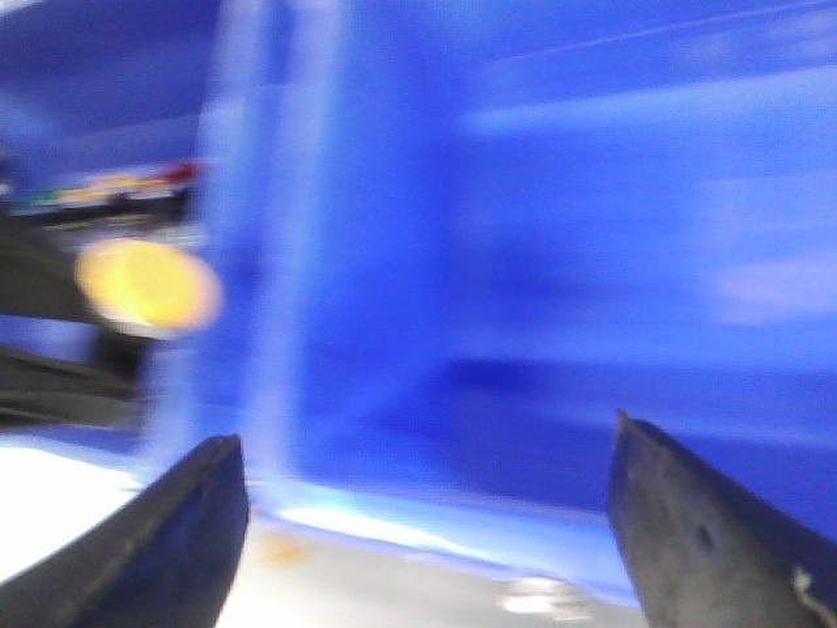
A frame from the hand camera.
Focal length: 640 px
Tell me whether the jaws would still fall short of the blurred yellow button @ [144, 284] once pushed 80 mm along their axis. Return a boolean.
true
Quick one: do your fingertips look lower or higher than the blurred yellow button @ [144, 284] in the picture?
lower
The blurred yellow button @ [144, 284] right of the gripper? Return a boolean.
false
